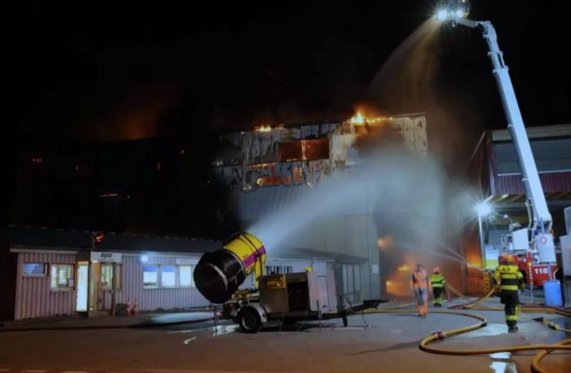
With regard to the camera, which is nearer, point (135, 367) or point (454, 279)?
point (135, 367)

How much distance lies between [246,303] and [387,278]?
22.2 m

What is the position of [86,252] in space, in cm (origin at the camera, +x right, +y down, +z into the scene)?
(-679, 226, 1807)

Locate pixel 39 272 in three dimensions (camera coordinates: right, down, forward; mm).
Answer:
(-8084, 2830, 17400)

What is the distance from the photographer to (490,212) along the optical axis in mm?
29356

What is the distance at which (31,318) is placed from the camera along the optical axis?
16931 mm

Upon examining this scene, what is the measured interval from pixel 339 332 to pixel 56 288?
10.7 metres

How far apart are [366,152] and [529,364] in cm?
2646

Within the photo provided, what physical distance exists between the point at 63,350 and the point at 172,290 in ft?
35.8

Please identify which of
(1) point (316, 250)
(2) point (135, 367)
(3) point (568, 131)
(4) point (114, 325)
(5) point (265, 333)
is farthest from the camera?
(1) point (316, 250)

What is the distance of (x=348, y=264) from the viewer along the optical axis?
97.2 ft

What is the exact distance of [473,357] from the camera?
8.01m

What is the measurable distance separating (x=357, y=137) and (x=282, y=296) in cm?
2209

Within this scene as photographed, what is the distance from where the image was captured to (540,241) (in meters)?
15.5

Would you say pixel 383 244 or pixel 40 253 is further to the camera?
pixel 383 244

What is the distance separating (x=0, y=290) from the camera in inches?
667

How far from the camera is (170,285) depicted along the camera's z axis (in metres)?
21.4

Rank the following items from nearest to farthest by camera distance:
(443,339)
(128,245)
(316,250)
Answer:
(443,339), (128,245), (316,250)

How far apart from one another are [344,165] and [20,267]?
2104cm

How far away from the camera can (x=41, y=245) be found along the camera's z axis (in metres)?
16.8

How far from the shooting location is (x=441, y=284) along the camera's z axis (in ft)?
59.1

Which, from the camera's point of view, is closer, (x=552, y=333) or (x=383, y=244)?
(x=552, y=333)

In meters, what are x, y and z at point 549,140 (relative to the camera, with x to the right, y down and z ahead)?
(13.31, -2.29, 26.58)
